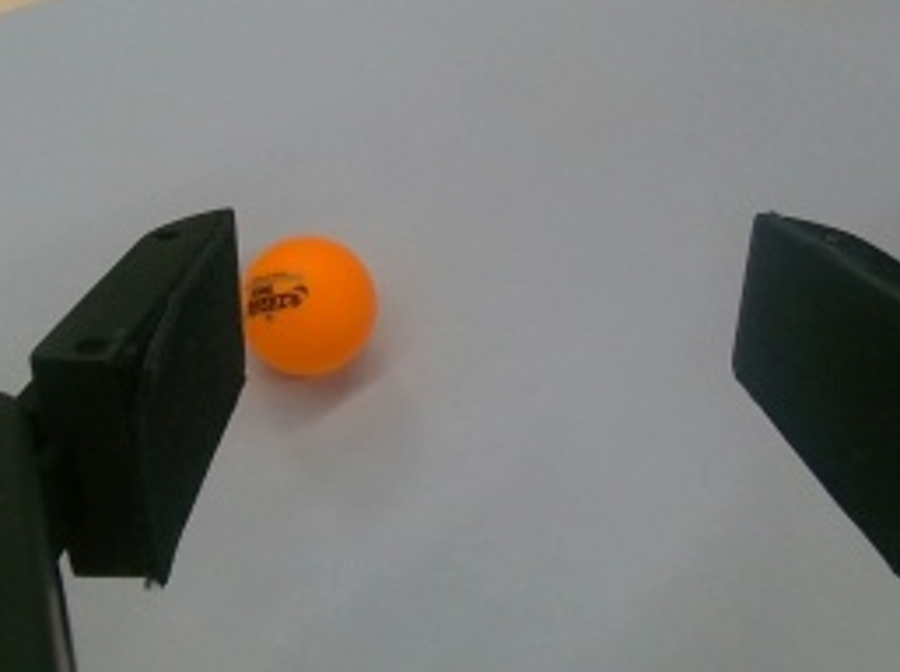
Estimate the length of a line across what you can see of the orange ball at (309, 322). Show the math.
Actual size: about 3.8 cm
Opposite edges: (309, 239), (309, 376)
Apparent size = 376 - 239 = 137 px
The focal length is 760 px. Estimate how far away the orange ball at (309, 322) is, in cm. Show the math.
Depth = focal length * actual size / apparent size = 760 * 3.8 / 137 = 21.1 cm
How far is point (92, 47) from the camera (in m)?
0.302
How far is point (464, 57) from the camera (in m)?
0.332
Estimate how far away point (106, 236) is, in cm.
25.1
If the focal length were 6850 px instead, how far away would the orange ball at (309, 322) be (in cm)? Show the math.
Depth = focal length * actual size / apparent size = 6850 * 3.8 / 137 = 190.0 cm
